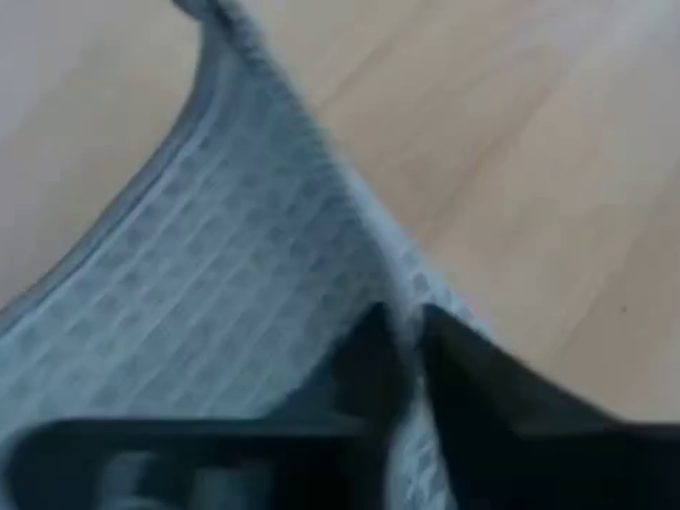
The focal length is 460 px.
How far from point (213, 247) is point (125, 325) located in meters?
0.028

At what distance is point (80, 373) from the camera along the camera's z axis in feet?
0.363

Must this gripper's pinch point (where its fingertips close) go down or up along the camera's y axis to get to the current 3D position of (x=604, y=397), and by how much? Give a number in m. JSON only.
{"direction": "down", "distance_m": 0.024}

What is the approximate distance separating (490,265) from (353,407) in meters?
0.086

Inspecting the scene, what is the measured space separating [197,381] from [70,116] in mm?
73

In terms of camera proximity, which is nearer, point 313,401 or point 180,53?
point 313,401

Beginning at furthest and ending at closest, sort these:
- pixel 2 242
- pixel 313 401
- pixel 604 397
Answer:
pixel 604 397 > pixel 2 242 > pixel 313 401

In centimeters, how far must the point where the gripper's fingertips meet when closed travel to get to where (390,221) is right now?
3.4

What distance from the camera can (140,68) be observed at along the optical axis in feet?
0.394

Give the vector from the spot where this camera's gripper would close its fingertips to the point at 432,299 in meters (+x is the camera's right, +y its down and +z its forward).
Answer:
(0.012, -0.007, 0.017)

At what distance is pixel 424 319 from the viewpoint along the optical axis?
0.103 m

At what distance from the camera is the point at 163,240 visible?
0.385 feet

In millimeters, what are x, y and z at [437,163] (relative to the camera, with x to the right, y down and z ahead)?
(28, -27, 133)

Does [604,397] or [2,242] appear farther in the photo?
[604,397]

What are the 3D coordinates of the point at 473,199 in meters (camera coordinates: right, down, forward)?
(0.040, -0.017, 0.134)

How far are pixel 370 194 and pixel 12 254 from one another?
0.089 meters

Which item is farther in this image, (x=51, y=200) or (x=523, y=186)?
(x=523, y=186)

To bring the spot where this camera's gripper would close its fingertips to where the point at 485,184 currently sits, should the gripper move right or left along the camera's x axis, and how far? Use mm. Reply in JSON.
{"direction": "right", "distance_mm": 29}

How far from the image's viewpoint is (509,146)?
0.139 m

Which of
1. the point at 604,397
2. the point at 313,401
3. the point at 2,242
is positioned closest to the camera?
the point at 313,401

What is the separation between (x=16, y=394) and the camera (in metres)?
0.107

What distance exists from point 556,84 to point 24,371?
16.9 centimetres

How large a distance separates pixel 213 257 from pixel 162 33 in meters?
0.061

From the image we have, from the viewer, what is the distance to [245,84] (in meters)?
0.124

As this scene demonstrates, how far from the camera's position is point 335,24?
0.132 meters

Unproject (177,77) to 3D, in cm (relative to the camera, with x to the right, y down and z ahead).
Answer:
(-4.3, -4.7, 12.2)

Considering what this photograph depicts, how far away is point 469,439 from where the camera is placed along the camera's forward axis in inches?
2.82
